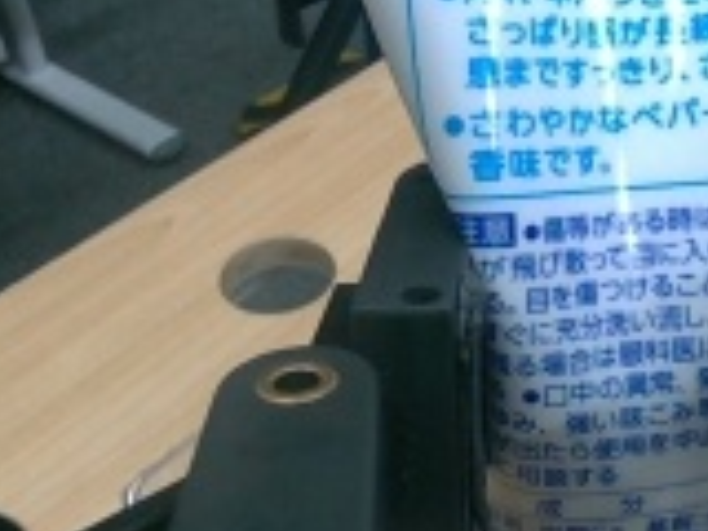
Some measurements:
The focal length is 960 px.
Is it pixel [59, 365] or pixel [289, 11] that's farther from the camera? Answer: Pixel [289, 11].
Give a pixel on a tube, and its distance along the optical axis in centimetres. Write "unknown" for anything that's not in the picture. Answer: [617, 219], 8.4cm
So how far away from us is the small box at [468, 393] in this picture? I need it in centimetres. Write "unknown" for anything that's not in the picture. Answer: unknown
